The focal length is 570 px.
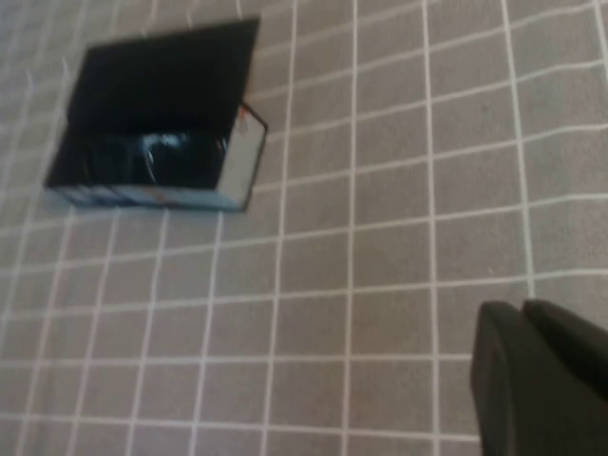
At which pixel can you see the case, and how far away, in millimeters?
[156,123], 430 millimeters

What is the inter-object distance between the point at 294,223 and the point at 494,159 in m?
0.130

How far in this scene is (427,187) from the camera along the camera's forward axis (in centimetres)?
34.1

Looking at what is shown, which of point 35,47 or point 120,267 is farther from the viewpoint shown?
point 35,47

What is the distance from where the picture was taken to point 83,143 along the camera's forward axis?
46.8cm

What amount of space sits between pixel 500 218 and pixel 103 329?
0.288m

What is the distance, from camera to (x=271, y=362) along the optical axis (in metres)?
0.351

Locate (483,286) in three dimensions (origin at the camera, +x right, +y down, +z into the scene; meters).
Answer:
(0.096, 0.024, 0.306)

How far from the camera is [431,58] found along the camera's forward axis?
374 millimetres

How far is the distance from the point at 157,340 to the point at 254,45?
226 mm

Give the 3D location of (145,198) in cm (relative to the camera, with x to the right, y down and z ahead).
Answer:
(-11.8, -3.2, 43.7)

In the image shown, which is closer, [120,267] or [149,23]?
[120,267]

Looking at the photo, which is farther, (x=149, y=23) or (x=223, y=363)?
(x=149, y=23)

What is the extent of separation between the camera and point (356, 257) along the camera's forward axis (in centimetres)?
34.7

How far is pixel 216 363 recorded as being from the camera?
0.370 meters

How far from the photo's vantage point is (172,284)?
1.346ft

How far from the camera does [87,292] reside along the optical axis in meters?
0.454

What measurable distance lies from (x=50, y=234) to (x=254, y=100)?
0.222m
